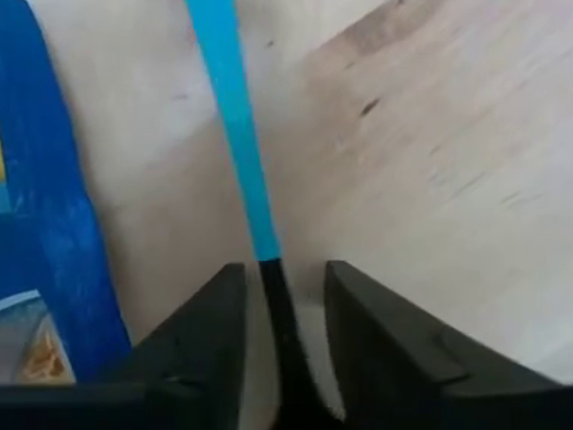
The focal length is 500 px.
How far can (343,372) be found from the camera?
94mm

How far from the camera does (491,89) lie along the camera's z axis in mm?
101

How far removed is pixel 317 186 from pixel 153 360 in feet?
0.167

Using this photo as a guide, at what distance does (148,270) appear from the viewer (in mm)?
100

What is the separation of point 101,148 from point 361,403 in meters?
0.068

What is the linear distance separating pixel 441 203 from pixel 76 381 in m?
0.076

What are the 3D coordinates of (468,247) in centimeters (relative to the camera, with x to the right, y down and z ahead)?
(3.7, 0.7, 10.5)

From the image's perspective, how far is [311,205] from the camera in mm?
101

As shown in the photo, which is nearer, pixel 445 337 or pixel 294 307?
pixel 445 337

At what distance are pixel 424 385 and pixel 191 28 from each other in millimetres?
75

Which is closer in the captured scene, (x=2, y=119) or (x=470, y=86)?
(x=2, y=119)

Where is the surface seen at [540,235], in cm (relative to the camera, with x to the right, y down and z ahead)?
(5.2, 0.4, 10.5)

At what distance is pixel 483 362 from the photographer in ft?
0.219

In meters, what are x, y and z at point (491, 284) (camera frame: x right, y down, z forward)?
(0.042, 0.014, 0.106)

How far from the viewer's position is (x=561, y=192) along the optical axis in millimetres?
105

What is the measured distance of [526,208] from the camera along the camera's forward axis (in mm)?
105

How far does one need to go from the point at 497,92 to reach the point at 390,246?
1.47 inches

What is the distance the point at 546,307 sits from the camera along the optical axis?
0.107 meters

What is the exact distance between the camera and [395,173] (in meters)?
0.102

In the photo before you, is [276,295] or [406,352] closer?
[406,352]
